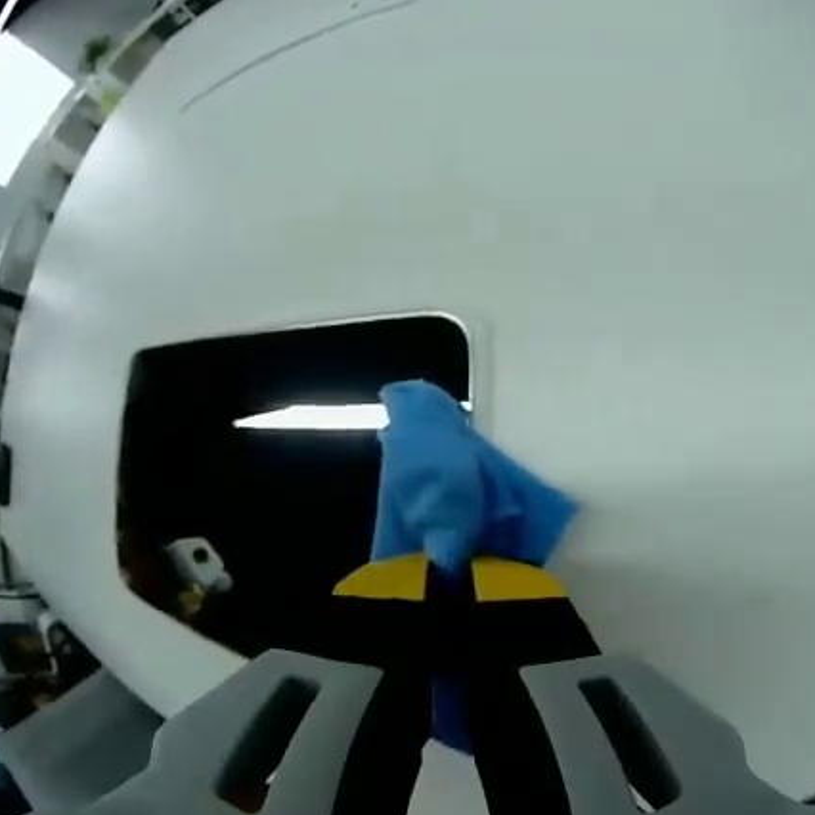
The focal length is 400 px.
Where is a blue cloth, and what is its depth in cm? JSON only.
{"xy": [456, 500], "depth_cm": 10.5}
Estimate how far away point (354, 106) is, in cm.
21.1
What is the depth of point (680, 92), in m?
0.145
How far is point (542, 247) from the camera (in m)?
0.150
